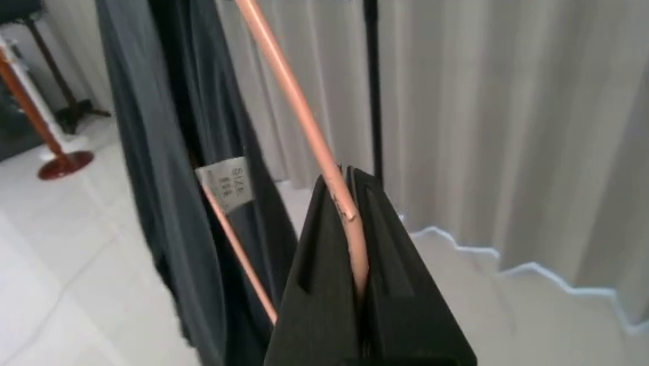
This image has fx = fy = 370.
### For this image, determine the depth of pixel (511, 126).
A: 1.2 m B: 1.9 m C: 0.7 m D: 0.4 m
A: 1.2 m

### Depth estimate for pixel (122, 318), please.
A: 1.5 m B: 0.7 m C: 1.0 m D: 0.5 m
A: 1.5 m

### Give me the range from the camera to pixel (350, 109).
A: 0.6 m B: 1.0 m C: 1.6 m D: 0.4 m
C: 1.6 m

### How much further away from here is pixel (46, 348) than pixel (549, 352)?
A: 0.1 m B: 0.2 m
B: 0.2 m

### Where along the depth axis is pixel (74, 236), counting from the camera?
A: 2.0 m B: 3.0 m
A: 2.0 m

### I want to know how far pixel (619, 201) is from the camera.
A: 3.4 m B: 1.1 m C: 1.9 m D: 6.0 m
B: 1.1 m

